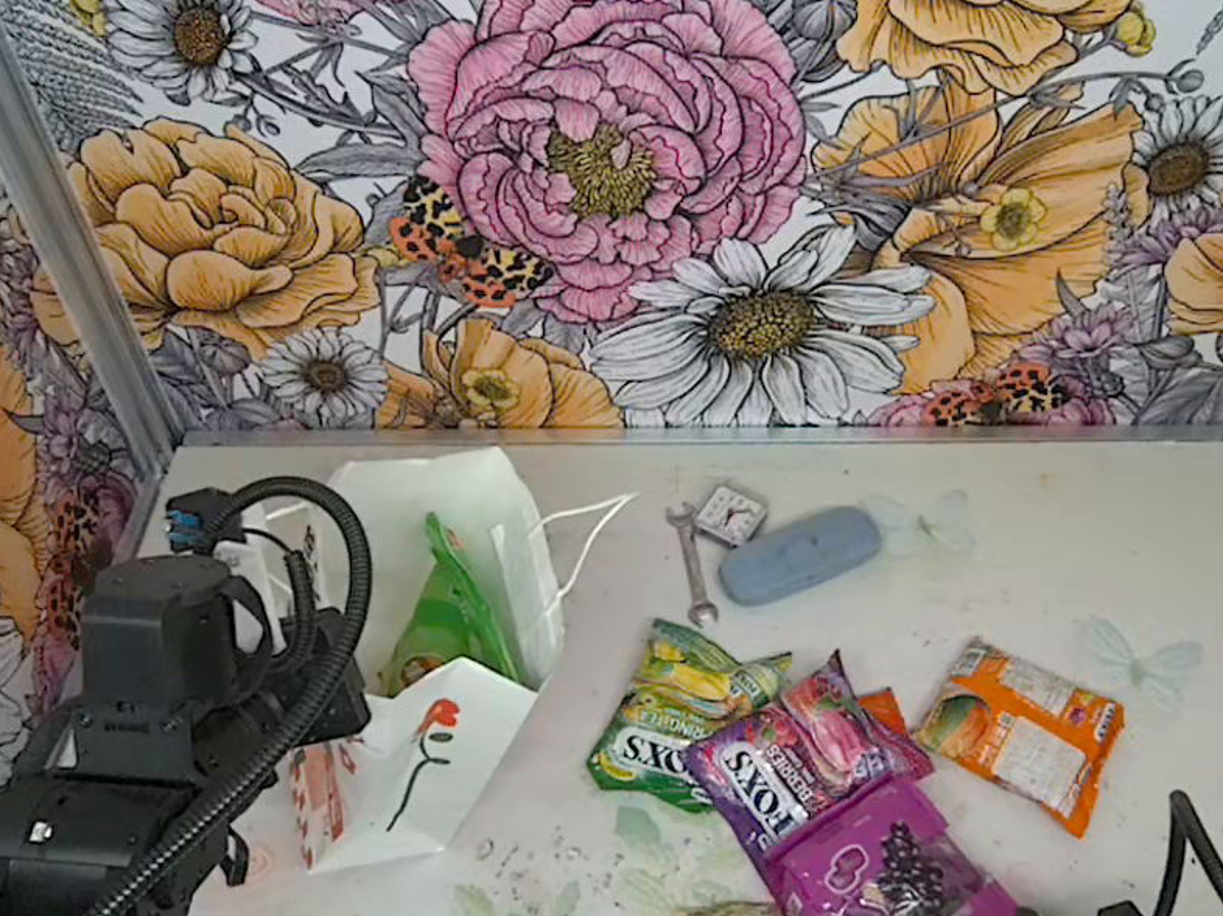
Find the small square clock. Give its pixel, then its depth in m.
(732, 517), 1.140 m
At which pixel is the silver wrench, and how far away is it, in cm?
(683, 520), 115.6 cm
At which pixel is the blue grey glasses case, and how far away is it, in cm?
(800, 555), 110.3 cm
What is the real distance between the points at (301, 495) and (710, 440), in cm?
73.7
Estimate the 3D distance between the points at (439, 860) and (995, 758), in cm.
45.6
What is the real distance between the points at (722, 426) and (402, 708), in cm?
64.3
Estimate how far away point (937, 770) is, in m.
0.968
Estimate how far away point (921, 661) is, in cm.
105.8
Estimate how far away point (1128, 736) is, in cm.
100.8
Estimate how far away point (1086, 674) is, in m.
1.047
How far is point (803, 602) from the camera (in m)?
1.100
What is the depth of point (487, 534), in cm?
86.1
